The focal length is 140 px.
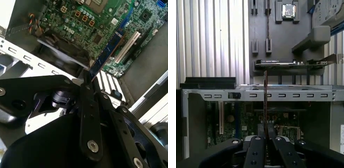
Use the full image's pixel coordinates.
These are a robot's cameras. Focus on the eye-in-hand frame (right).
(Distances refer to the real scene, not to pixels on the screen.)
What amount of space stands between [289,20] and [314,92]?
0.785 feet

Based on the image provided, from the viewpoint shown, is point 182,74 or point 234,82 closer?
point 234,82

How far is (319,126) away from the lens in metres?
0.273

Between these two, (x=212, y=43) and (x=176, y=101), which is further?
(x=212, y=43)

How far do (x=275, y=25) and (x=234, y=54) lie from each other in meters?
0.133

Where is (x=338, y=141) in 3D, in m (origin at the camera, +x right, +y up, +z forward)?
(0.135, -0.099, 0.237)

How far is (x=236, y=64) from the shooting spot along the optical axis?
37.5 cm

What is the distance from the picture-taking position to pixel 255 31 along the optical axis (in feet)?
1.211

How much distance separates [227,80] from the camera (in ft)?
0.781

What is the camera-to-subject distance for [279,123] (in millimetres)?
375

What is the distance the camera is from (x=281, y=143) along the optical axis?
4.19 inches

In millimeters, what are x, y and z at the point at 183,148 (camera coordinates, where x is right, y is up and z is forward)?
(-121, -102, 213)

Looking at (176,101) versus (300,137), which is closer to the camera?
(176,101)

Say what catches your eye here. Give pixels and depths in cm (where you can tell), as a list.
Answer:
- ram (265, 94)
- black card (276, 62): 30.3 cm

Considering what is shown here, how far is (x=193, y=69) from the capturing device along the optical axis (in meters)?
0.369

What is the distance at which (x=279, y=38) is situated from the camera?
14.68 inches

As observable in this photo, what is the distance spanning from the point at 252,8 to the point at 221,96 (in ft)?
0.873

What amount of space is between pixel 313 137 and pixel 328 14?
26.5 centimetres
